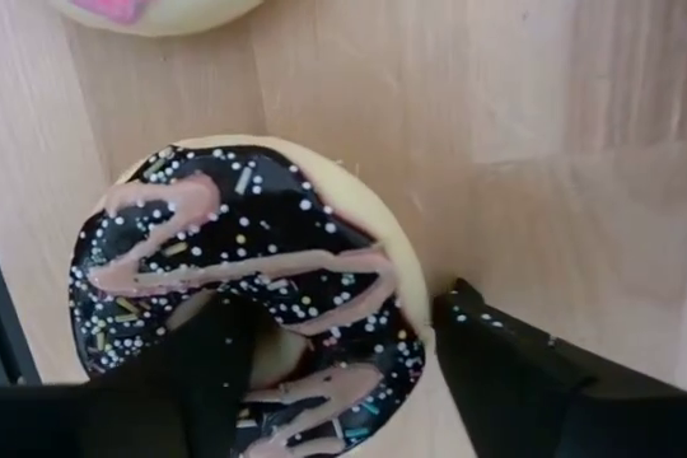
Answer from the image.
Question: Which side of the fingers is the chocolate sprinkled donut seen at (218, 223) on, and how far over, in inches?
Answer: Left: 1.0in

